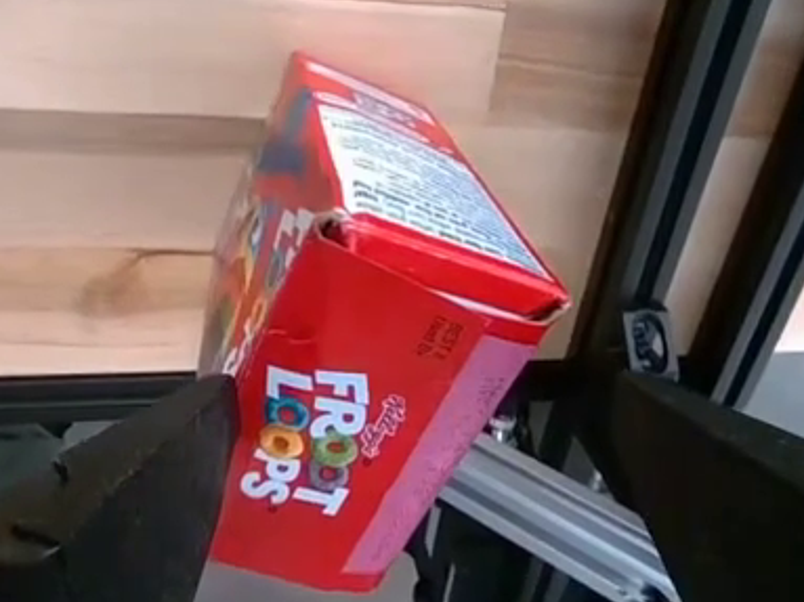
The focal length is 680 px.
From the camera's perspective on the wrist, up or down to point at the box located at 387,298?
[A] down [B] up
[B]
